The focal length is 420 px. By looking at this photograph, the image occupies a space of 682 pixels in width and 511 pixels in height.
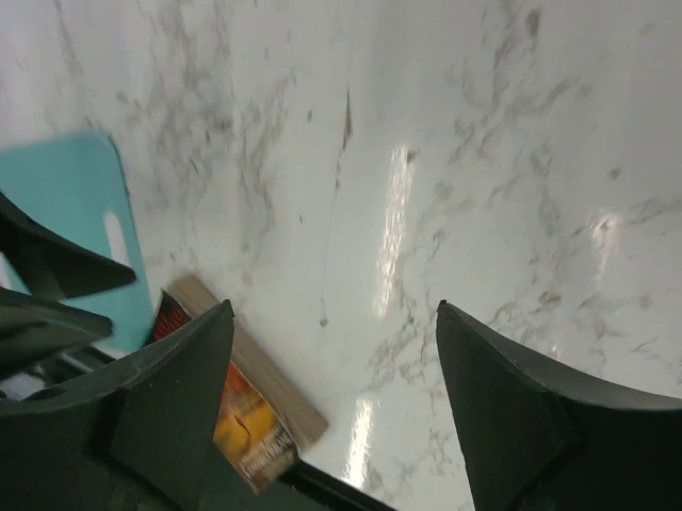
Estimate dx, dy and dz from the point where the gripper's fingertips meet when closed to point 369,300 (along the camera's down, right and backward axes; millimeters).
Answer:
(14, 25, -176)

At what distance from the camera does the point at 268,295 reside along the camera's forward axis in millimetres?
372

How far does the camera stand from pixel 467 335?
114 millimetres

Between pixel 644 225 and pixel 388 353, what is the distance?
190 millimetres

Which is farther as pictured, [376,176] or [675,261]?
[376,176]

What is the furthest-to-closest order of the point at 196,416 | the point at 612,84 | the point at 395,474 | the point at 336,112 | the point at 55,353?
1. the point at 395,474
2. the point at 336,112
3. the point at 55,353
4. the point at 612,84
5. the point at 196,416

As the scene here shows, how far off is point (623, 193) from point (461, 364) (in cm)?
18.0

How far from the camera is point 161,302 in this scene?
399 millimetres

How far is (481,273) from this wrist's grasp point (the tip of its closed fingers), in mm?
163

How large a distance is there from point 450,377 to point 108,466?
0.10 meters

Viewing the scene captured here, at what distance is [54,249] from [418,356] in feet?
0.91

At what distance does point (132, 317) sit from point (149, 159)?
188mm

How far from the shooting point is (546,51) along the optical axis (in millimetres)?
231

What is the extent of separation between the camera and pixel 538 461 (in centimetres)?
7.4

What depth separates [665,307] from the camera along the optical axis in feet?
0.77

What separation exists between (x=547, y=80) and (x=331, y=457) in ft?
1.14

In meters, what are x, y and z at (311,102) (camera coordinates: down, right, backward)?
(-0.113, -0.020, -0.306)

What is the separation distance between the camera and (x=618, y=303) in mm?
246

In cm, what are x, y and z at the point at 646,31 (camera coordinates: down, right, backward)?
(-11.5, 15.6, -21.0)

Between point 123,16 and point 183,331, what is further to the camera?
point 123,16

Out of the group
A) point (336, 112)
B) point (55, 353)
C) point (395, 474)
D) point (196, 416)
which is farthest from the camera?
point (395, 474)

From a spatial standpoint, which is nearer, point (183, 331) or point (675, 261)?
point (183, 331)

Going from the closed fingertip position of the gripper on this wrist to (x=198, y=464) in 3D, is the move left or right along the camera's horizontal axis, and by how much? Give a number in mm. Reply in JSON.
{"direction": "left", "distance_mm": 36}

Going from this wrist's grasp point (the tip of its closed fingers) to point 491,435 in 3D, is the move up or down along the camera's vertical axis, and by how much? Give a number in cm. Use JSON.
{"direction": "down", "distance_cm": 2.1}

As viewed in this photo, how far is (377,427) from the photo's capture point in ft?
1.15

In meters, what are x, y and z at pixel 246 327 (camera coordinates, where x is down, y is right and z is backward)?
(0.067, -0.087, -0.394)

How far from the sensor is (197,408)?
0.365ft
